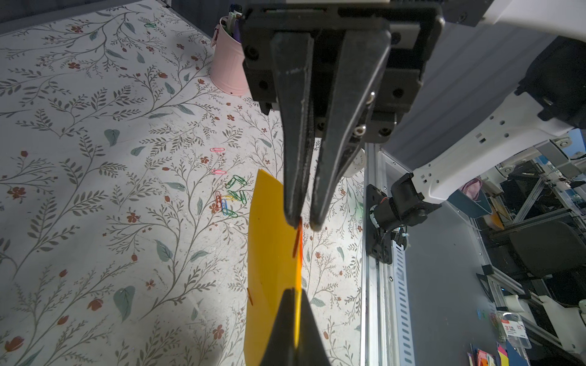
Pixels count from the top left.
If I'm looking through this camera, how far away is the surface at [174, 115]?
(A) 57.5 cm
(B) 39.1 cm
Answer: B
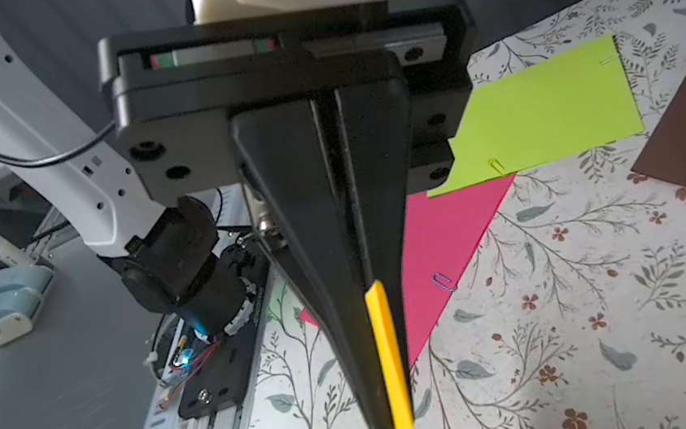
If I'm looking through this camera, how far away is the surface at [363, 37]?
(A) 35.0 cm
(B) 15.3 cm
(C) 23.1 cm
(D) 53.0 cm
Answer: B
